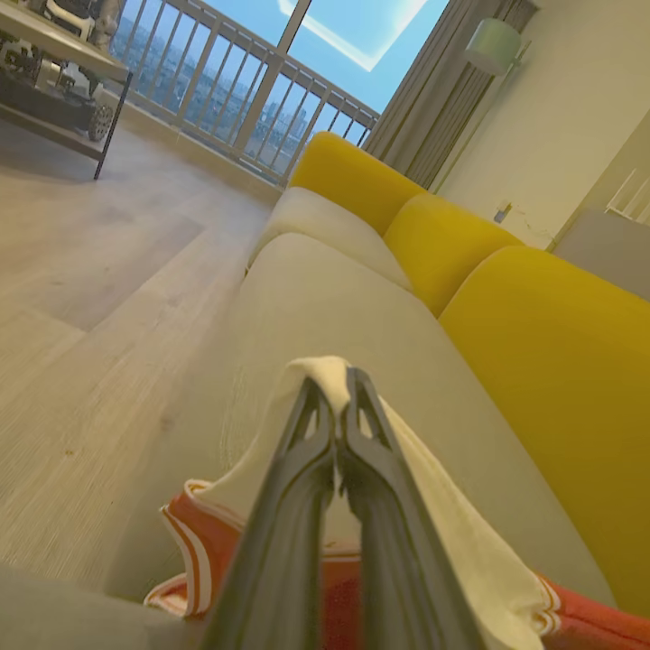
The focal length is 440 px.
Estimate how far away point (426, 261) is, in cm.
172.3
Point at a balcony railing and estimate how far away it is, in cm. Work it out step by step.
Location: (259, 129)
Edge pixels: (206, 144), (266, 41)
Apparent size = sqrt((266 - 206)**2 + (144 - 41)**2) = 119 px
Real size ~ 84.6 cm
Depth = focal length * real size / apparent size = 440 * 84.6 / 119 = 312.8 cm
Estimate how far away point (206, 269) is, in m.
1.648
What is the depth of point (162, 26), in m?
3.049
